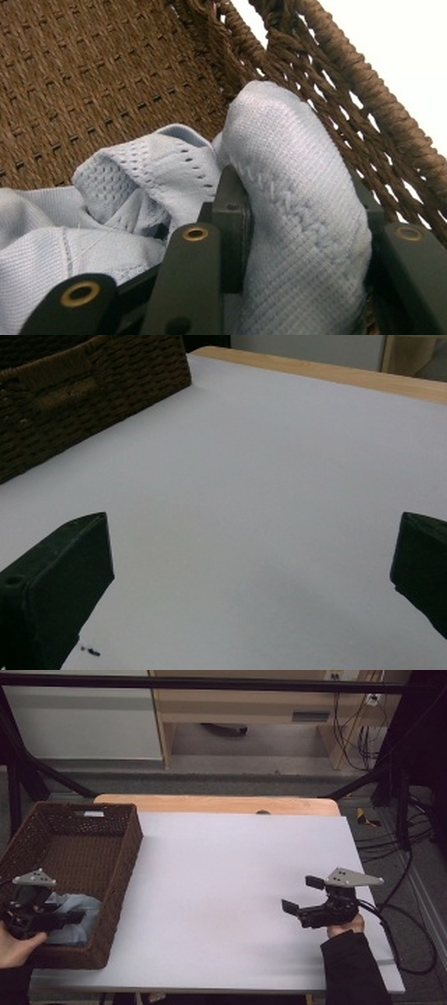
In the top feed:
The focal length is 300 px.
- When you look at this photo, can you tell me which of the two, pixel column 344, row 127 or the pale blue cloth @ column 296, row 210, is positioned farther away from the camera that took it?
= pixel column 344, row 127
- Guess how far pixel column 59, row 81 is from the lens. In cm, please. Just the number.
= 22.3
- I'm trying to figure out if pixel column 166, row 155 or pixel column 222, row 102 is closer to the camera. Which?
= pixel column 166, row 155
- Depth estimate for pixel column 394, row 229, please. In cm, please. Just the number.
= 7.0
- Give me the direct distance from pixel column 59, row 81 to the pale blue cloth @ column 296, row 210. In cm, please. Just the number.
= 21.4
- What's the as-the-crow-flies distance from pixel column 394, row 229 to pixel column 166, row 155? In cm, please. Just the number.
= 9.2
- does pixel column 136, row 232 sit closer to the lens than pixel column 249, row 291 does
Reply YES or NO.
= NO
